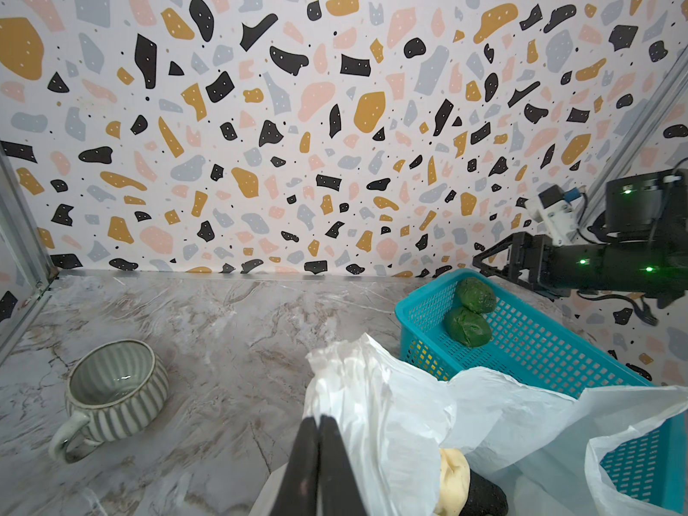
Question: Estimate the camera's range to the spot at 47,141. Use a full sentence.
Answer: The spot at 47,141 has a depth from the camera of 417 mm.

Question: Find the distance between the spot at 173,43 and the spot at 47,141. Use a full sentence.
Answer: Measured point to point, the spot at 173,43 and the spot at 47,141 are 240 mm apart.

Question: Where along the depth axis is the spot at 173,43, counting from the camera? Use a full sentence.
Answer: The estimated depth of the spot at 173,43 from the camera is 408 mm.

